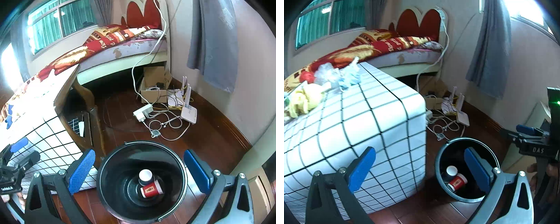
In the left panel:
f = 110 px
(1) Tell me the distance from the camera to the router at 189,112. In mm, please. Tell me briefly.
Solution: 643 mm.
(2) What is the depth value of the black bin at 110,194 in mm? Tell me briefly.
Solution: That's 252 mm.
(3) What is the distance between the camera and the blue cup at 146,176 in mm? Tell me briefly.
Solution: Looks like 373 mm.
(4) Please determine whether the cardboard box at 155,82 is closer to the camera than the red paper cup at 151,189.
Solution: no
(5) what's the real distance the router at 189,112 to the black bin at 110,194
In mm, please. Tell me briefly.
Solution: approx 632 mm
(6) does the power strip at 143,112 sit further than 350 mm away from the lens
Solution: yes
